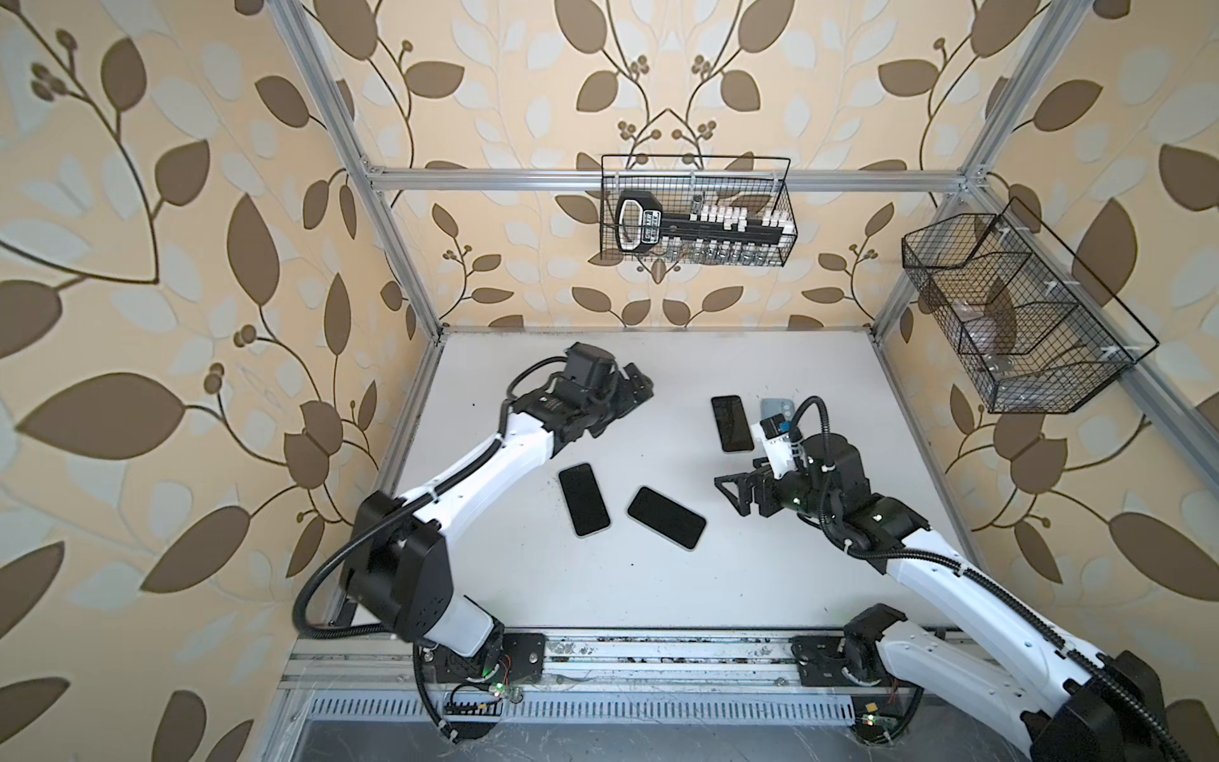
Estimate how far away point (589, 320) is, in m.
1.238
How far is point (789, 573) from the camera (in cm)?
86.3
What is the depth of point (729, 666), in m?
0.755
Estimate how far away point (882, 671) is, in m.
0.642
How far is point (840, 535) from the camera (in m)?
0.588
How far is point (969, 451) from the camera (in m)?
0.950
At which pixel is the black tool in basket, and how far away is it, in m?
(642, 226), 0.853 m
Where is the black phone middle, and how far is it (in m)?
(652, 507), 0.923 m
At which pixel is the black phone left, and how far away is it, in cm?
(588, 505), 91.7 cm
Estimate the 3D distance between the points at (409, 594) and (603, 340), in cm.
85.3
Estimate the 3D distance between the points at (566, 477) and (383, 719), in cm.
47.0
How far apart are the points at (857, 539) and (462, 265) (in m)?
0.982
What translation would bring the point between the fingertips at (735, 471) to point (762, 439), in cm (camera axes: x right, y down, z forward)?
2.2, -6.6, -8.5
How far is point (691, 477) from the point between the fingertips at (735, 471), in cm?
14.4
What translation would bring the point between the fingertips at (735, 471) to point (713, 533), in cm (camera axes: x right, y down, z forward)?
-2.2, 13.6, 8.9
